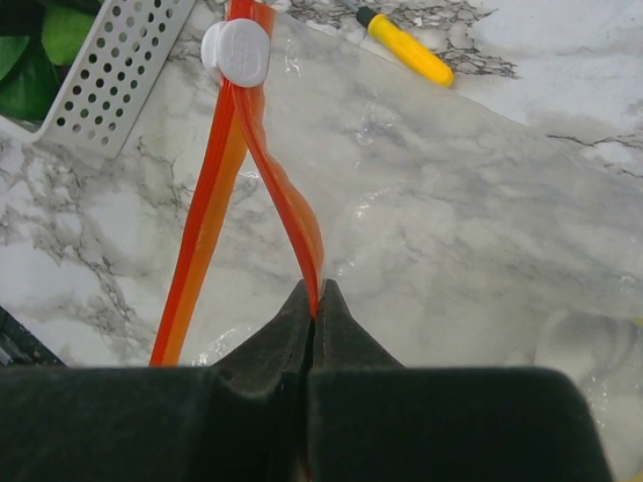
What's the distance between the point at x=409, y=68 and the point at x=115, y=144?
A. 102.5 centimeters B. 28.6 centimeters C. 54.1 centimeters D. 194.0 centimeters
B
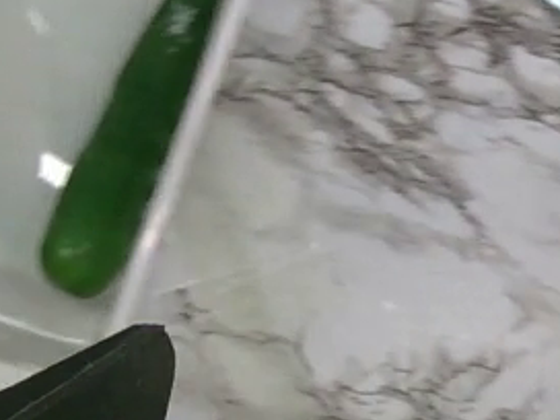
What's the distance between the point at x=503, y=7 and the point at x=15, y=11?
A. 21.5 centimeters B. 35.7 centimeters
A
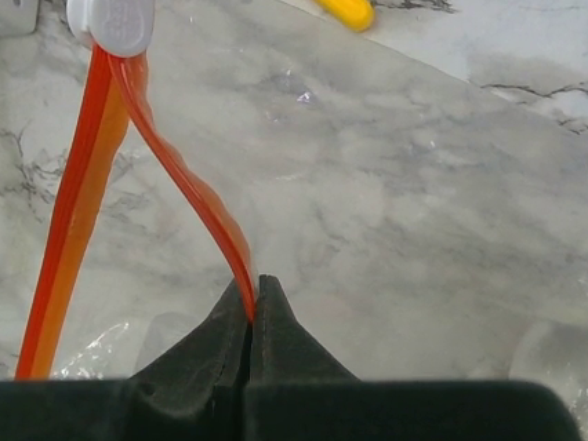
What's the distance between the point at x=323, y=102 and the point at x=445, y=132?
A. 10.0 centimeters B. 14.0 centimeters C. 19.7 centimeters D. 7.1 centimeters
D
